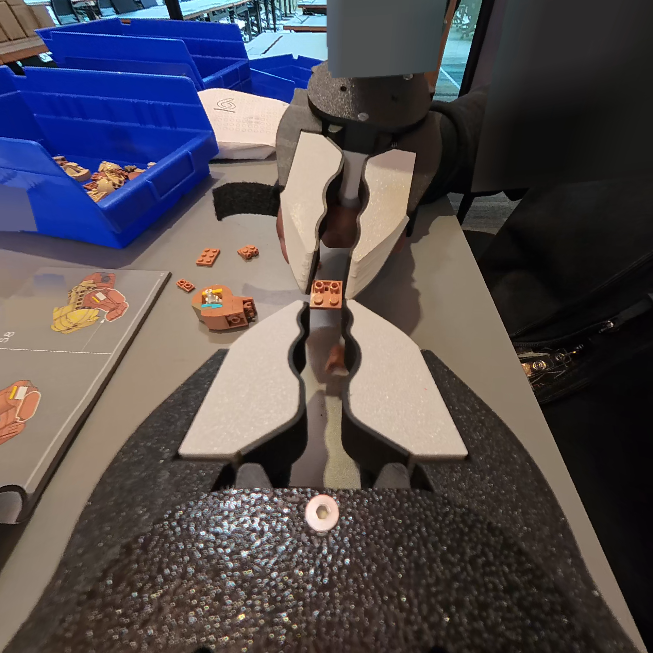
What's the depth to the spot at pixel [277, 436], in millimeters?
That's 67 mm.

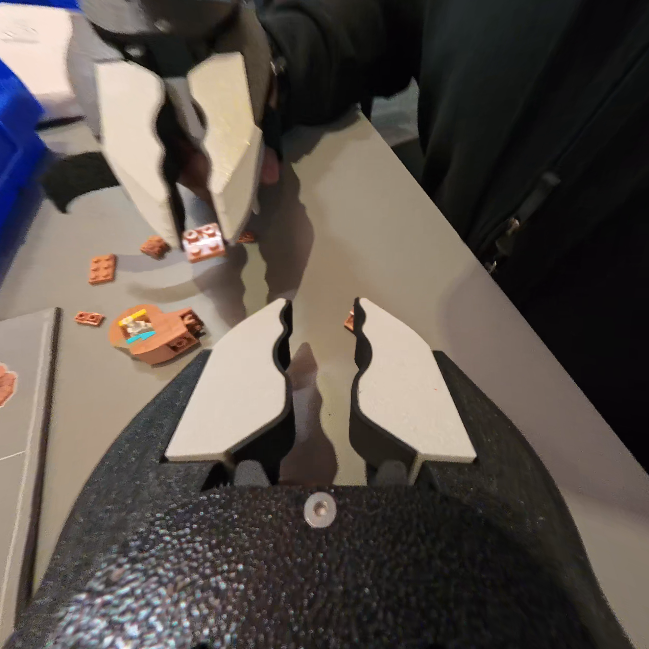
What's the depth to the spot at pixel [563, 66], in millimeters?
That's 135 mm.

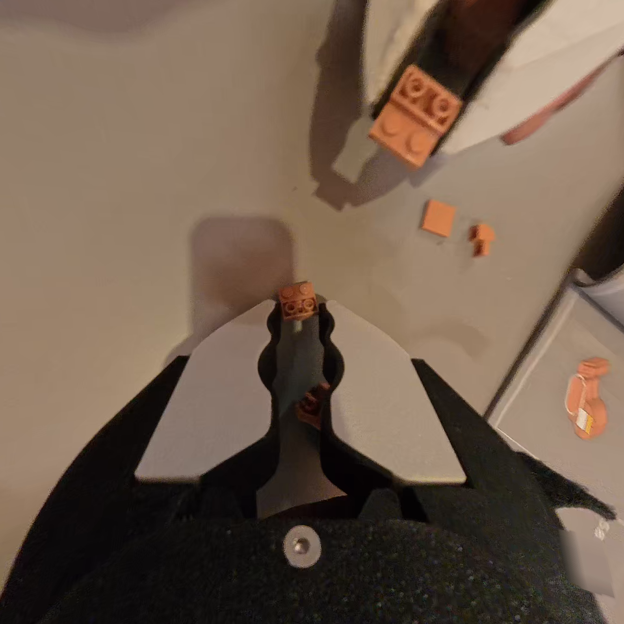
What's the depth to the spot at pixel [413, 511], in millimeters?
That's 61 mm.

